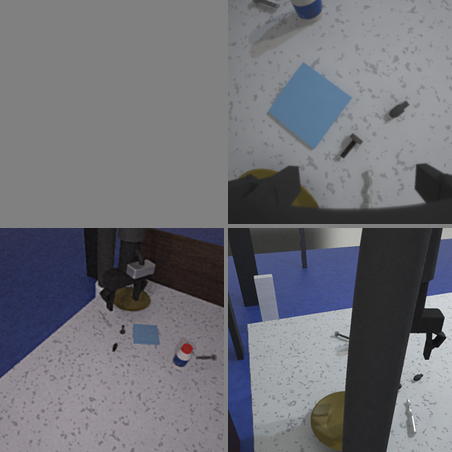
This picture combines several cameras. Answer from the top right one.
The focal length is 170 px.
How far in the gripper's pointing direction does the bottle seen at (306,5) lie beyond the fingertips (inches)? 2.7 inches
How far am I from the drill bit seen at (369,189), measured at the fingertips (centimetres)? 12.7 centimetres
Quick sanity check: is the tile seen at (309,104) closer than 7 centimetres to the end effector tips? nope
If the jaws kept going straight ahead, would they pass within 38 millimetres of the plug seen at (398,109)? nope
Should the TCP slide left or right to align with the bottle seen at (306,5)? left
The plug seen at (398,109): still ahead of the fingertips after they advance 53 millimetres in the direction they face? yep
